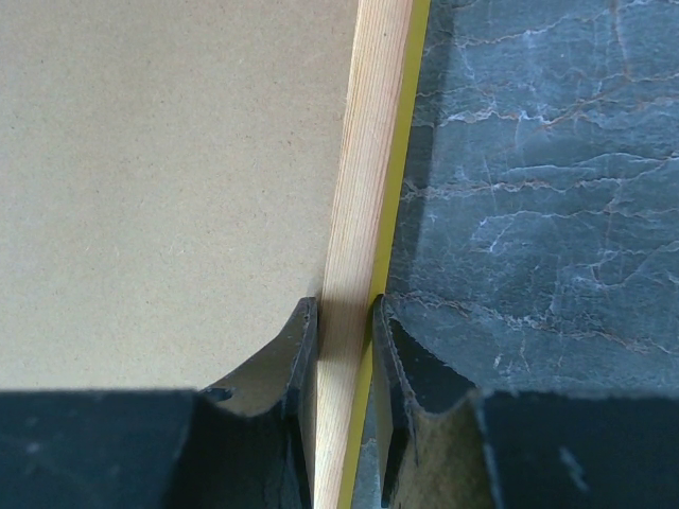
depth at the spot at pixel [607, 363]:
5.2 inches
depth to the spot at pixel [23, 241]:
7.8 inches
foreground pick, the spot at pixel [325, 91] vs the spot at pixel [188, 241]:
The spot at pixel [325, 91]
